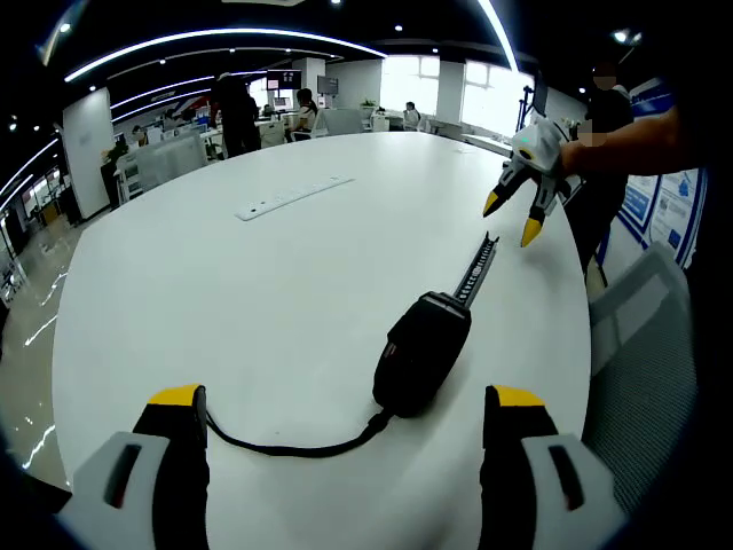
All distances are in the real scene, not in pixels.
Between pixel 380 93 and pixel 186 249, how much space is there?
6.937 meters

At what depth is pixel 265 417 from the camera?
15.8cm

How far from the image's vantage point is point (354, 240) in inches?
13.78

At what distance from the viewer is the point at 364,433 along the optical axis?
0.502ft

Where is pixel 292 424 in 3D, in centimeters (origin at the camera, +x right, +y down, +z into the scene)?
(-5.0, 11.1, 15.7)

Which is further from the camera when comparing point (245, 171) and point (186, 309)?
point (245, 171)

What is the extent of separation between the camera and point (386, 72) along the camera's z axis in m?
4.648

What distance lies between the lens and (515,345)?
218 millimetres

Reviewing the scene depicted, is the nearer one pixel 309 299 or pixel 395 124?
pixel 309 299

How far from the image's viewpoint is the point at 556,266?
34.3cm

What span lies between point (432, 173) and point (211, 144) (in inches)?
126.61

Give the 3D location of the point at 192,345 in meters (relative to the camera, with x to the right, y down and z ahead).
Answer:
(-0.167, 0.067, 0.198)

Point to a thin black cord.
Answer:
(286,448)

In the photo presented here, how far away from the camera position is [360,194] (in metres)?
0.491

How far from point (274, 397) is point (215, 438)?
0.065m

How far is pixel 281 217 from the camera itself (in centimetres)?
39.9

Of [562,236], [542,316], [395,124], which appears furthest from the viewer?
[395,124]

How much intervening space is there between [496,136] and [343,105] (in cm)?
428.7
